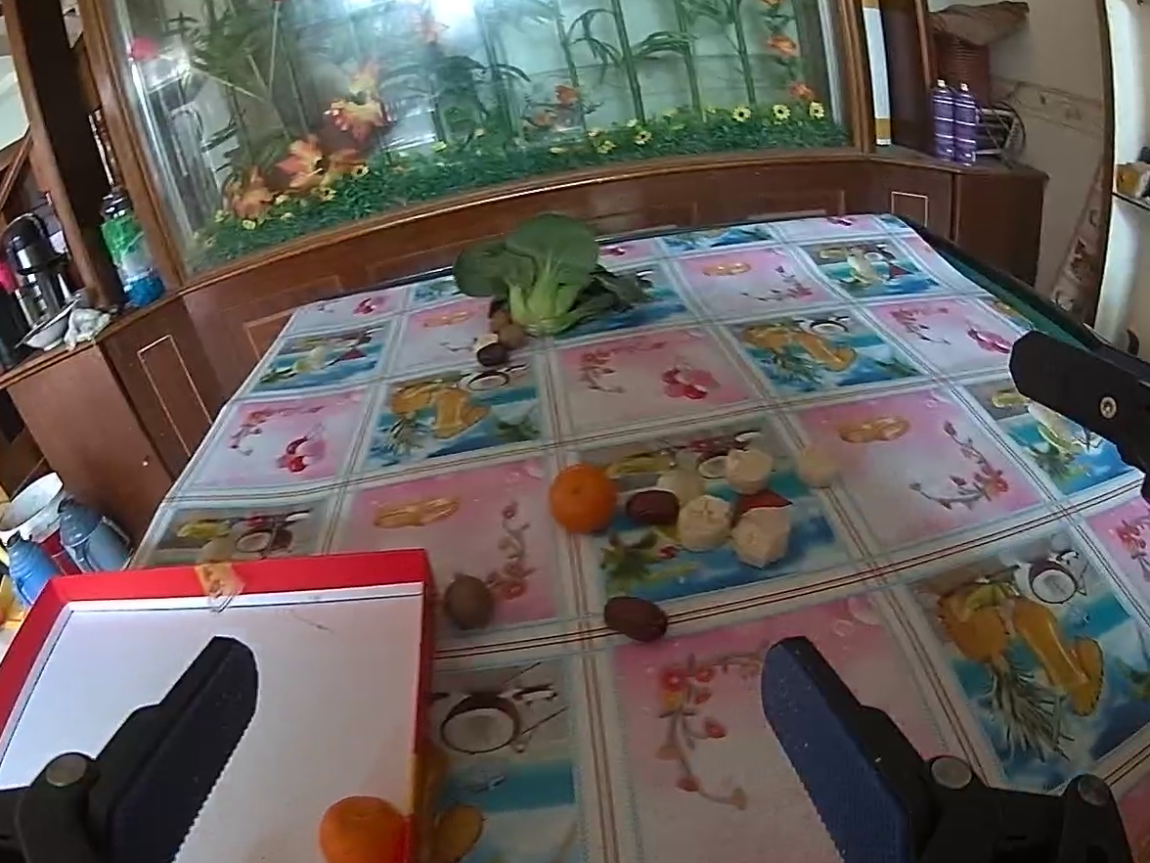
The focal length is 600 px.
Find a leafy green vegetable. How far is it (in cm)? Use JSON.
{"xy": [549, 276], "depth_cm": 46.6}
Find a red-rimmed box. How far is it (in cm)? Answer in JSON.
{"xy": [336, 633], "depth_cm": 26.9}
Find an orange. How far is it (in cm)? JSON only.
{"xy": [364, 828], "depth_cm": 16.6}
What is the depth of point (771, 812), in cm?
16.7
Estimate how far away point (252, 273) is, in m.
1.24
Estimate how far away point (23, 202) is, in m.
1.23
